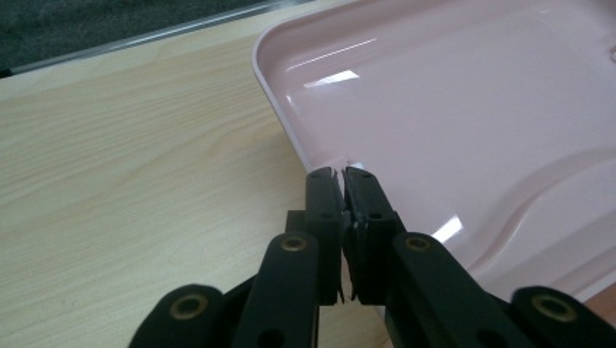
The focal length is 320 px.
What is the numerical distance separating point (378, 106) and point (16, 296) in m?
0.26

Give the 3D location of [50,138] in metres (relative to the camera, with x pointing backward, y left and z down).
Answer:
(-0.229, 0.189, -0.026)

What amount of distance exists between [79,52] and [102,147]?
0.97m

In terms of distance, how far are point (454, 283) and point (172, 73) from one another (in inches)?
10.19

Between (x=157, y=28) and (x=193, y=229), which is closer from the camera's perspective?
(x=193, y=229)

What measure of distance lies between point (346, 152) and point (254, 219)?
0.08 metres

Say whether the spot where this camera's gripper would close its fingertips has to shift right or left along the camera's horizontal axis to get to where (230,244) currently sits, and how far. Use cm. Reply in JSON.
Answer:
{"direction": "left", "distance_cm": 6.3}

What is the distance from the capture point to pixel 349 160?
7.35 inches

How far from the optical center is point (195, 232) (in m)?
0.22

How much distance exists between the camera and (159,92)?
24.8cm

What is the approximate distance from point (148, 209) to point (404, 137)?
0.18 metres

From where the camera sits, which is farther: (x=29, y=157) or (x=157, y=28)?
(x=157, y=28)

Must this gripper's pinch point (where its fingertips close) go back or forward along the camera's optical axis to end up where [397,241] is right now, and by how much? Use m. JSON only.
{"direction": "back", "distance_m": 0.037}

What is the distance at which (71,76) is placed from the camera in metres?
0.25

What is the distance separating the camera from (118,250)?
0.689 feet

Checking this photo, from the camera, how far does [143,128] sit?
0.24 metres

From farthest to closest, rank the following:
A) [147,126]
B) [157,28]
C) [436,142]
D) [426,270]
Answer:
[157,28], [147,126], [436,142], [426,270]

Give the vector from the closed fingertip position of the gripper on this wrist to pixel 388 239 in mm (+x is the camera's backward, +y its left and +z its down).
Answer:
(32, -11, 9)

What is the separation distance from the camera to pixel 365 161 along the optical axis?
0.615 feet

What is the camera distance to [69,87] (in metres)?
0.24

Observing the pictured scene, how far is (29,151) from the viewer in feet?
0.74

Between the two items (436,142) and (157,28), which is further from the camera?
(157,28)

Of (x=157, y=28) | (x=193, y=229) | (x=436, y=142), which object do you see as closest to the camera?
(x=436, y=142)

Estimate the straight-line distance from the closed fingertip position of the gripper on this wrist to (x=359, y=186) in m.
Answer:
0.02

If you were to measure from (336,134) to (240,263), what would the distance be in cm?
10.8

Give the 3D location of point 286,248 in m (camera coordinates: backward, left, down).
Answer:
(-0.072, 0.005, 0.017)

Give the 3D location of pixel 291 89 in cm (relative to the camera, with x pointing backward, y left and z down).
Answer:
(-20.1, 1.1, -5.4)
